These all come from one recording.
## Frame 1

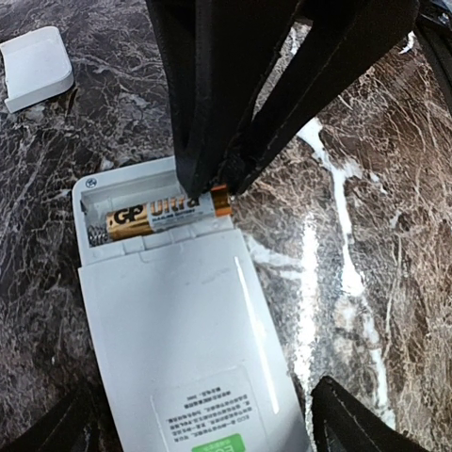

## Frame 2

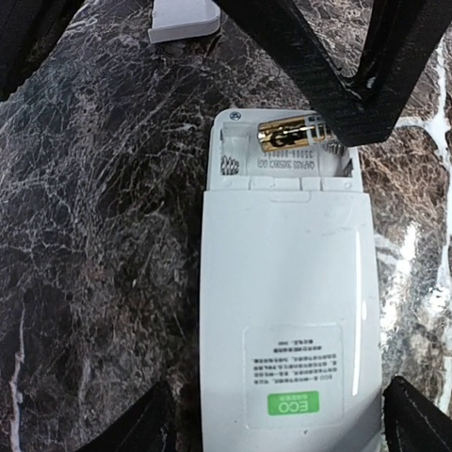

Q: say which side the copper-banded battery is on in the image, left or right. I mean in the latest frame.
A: right
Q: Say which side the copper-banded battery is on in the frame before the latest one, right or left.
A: left
